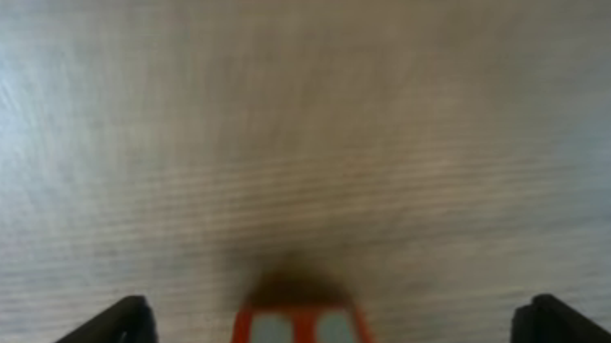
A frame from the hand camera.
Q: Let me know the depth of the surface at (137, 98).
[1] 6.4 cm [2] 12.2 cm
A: [2]
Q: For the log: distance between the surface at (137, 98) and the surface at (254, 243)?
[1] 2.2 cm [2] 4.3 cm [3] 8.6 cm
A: [2]
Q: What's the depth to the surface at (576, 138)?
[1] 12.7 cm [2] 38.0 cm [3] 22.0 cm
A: [1]
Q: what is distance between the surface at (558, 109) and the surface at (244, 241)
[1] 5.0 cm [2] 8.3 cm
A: [2]
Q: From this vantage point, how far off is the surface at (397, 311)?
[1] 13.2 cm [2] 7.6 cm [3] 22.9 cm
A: [1]
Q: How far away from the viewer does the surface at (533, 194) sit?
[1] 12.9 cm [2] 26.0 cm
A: [1]
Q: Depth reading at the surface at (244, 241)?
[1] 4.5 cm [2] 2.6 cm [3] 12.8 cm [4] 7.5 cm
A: [3]
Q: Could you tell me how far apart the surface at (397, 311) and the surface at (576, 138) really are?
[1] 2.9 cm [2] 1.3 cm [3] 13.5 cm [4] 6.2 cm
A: [4]
